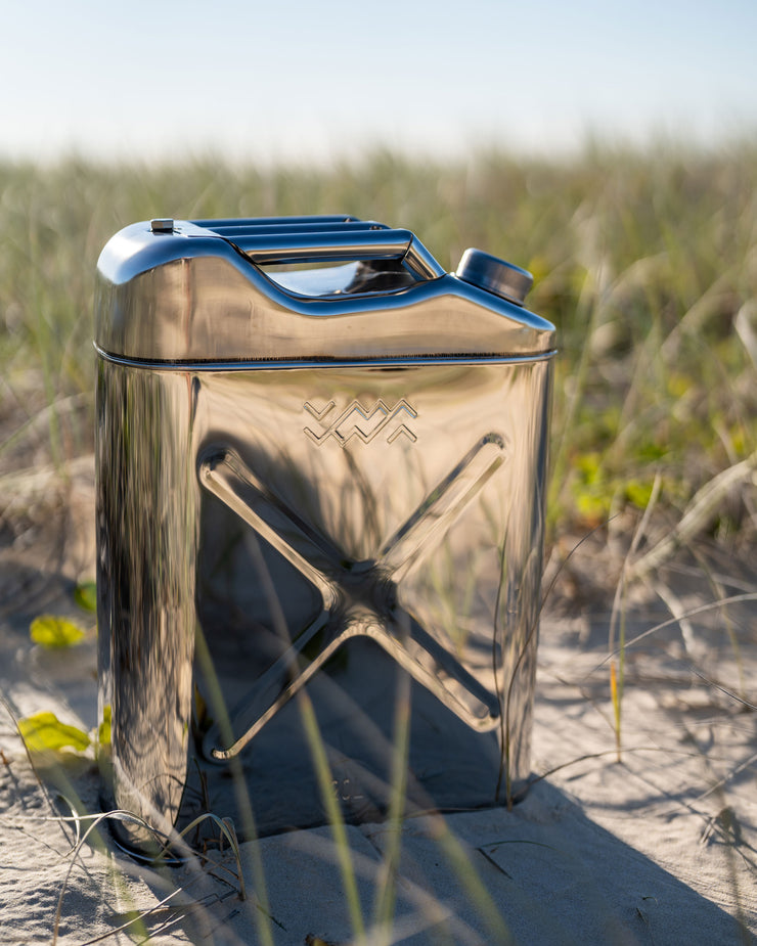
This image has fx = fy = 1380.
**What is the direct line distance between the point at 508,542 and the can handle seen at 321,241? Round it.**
Around 28 cm.

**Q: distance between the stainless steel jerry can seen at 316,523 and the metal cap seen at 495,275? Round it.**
Around 24 cm.

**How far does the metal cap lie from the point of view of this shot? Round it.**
Around 107 cm.

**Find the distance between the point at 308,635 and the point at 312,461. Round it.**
Around 14 cm.

